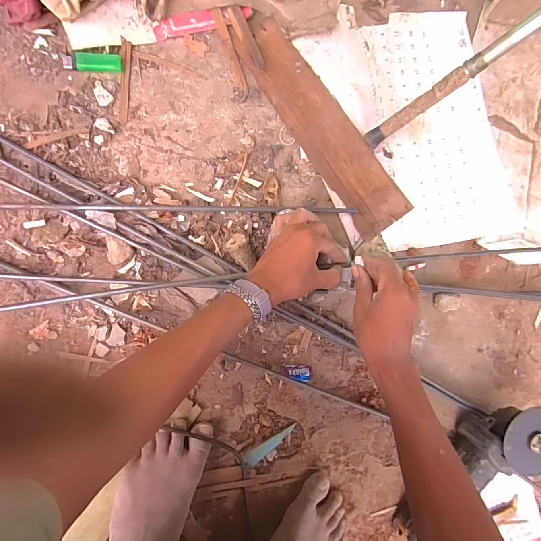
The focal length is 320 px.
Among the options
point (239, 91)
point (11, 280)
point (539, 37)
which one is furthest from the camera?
point (539, 37)

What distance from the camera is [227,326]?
13.05 inches

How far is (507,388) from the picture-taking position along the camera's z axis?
0.56m

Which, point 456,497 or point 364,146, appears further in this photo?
point 364,146

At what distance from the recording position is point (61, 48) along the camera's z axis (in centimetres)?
47.7

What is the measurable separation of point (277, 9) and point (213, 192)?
1.047 feet

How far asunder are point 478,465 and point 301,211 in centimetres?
45.3

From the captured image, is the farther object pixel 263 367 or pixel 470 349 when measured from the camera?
pixel 470 349

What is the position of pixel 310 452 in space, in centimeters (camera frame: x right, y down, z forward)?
(6.2, 28.2, 49.9)

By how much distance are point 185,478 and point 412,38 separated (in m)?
0.81

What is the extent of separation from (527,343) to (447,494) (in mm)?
405

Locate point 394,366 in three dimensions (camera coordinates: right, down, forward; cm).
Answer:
(13.9, 10.8, 36.2)

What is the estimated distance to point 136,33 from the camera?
50.2 centimetres

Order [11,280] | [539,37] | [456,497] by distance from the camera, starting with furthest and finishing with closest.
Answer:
1. [539,37]
2. [11,280]
3. [456,497]

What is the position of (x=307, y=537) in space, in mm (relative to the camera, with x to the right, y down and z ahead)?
(53, 382, 459)

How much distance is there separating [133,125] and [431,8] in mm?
586

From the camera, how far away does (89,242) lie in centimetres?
46.3

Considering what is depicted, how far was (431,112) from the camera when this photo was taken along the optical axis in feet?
1.88

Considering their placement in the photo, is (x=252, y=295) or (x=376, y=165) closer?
(x=252, y=295)

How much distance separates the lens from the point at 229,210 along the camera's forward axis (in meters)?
0.50

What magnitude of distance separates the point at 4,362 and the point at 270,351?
37.0 centimetres

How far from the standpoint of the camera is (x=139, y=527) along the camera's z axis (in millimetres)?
406

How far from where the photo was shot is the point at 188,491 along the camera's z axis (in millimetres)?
437
